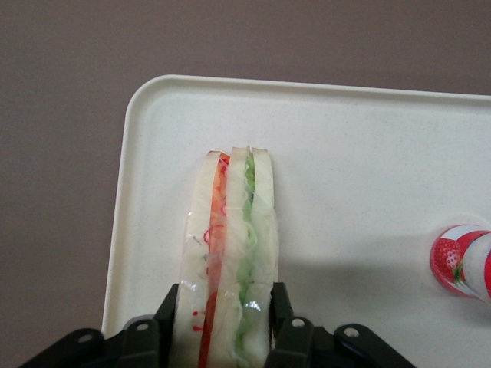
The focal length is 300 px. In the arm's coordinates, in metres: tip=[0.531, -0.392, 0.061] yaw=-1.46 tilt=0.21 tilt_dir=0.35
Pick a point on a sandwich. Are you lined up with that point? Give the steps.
Sandwich: pixel (229, 252)
Where the gripper would land: (225, 283)
Offset right in the picture ≈ 0.007 m
Offset up in the picture ≈ 0.022 m
Picture right, in the arm's axes = (cos(yaw), sin(yaw)) = (cos(-1.46), sin(-1.46)) = (0.111, -0.994)
Picture up, in the arm's axes = (-sin(yaw), cos(yaw)) = (0.994, 0.111)
Move = offset right × picture right + offset up × picture up = 0.007 × (0.111, -0.994) + 0.022 × (0.994, 0.111) = (0.023, -0.005) m
Goal = tip + move = (0.531, -0.392) + (0.023, -0.005) = (0.554, -0.397) m
Length of the move = √(0.023² + (-0.005)²) = 0.024 m
Lined up (within 0.02 m)? 0.024 ≥ 0.02, so no
